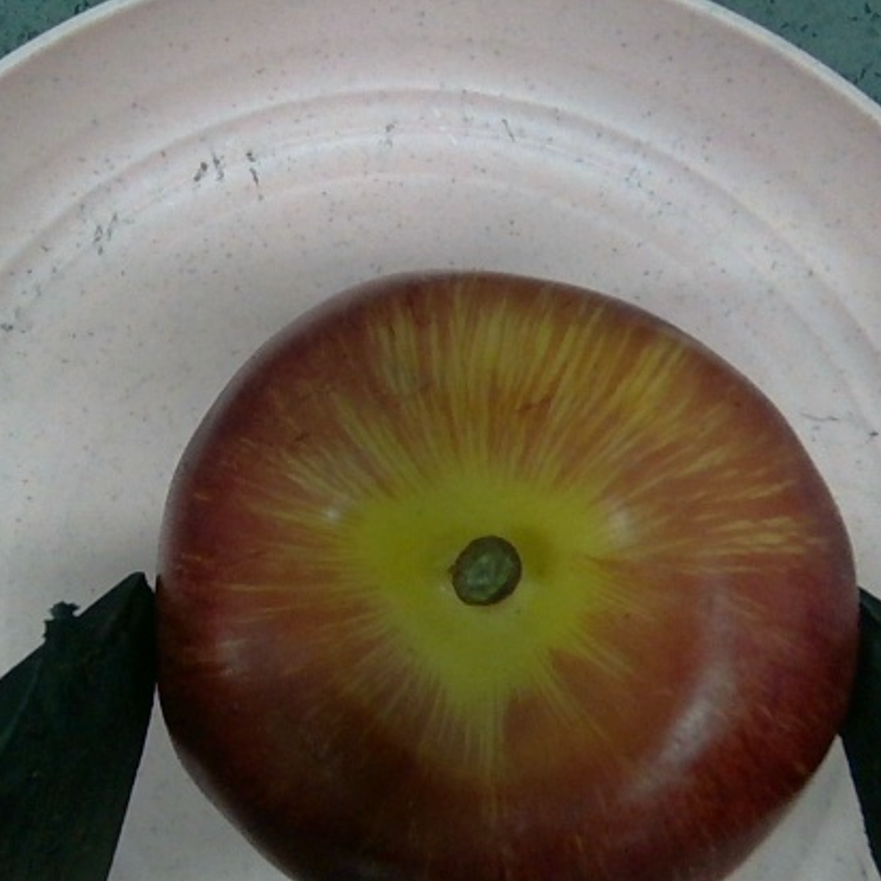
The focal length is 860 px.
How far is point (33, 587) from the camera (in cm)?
14.8
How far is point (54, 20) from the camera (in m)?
0.178
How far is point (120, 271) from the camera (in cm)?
15.7
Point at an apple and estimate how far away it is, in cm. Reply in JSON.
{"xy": [510, 594], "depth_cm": 8.2}
